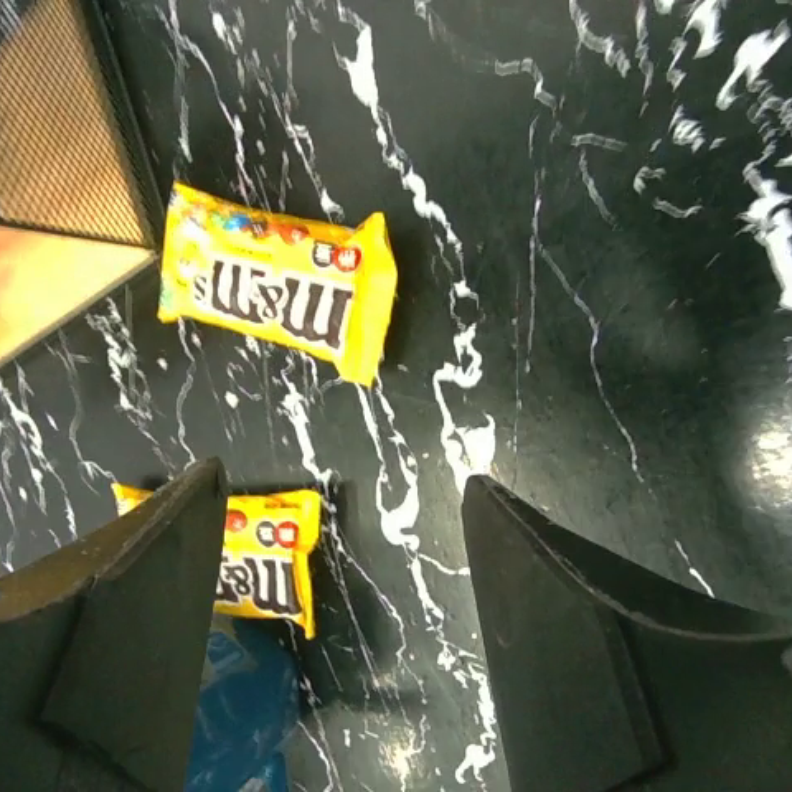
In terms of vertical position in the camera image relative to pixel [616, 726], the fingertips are further up.
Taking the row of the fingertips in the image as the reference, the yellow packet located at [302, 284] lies above it.
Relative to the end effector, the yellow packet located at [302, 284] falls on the left.
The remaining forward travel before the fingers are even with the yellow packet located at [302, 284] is 5 inches.
